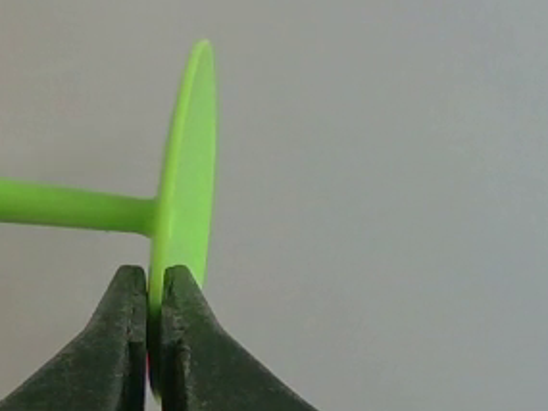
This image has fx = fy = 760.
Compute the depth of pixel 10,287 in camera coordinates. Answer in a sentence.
The depth is 0.383 m.
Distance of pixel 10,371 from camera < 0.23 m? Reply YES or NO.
NO.
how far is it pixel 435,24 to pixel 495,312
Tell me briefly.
Estimated: 0.112 m.
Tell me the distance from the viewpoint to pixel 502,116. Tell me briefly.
Approximately 0.288 m.
